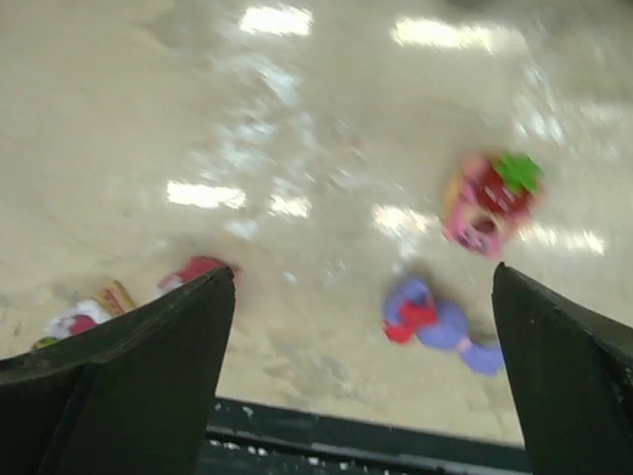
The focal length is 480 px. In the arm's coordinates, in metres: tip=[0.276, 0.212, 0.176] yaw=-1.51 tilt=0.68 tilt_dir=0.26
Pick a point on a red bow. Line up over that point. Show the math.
Red bow: at (416, 316)
Going straight down, the gripper lands at: (405, 194)
Error right in the image ≈ 0.010 m
Error up in the image ≈ -0.069 m
Image right, in the arm's axes = (cos(yaw), sin(yaw)) = (cos(-1.51), sin(-1.51)) = (0.061, -0.998)
Image up, in the arm's axes = (-sin(yaw), cos(yaw)) = (0.998, 0.061)
Move = error right * image right + error up * image up = 0.010 * (0.061, -0.998) + (-0.069) * (0.998, 0.061) = (-0.068, -0.014) m
Goal = tip + move = (0.276, 0.212) + (-0.068, -0.014) = (0.208, 0.198) m
Length of the move = sqrt((-0.068)^2 + (-0.014)^2) = 0.069 m
Lined up to begin with (within 0.02 m)? 0.069 >= 0.02, so no
